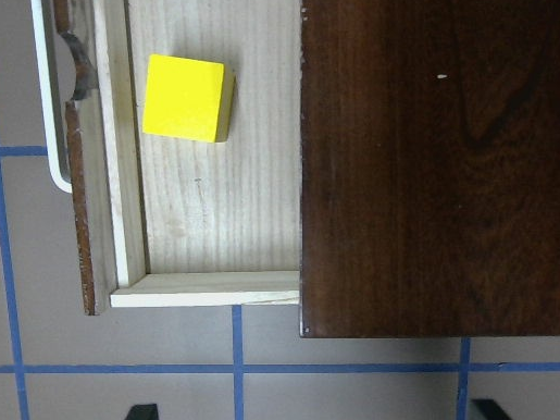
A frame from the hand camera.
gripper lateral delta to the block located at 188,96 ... Left by 0.07 m
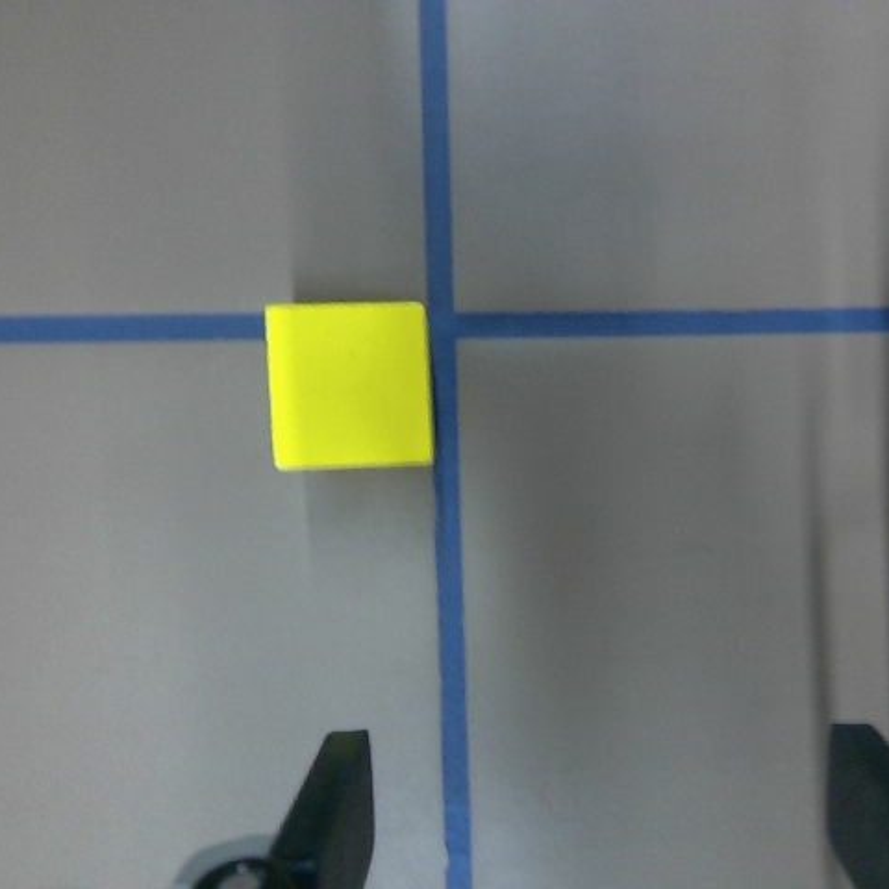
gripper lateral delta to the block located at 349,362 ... Left by 0.07 m
